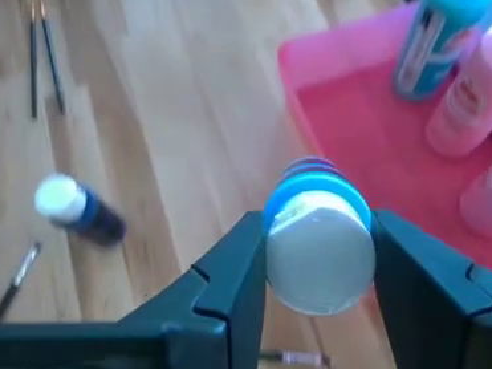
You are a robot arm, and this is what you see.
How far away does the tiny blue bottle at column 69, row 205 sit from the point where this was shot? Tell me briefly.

0.292 m from the camera.

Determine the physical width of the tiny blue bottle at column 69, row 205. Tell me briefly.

Probably around 0.031 m.

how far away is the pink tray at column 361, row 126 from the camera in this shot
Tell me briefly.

Around 0.424 m.

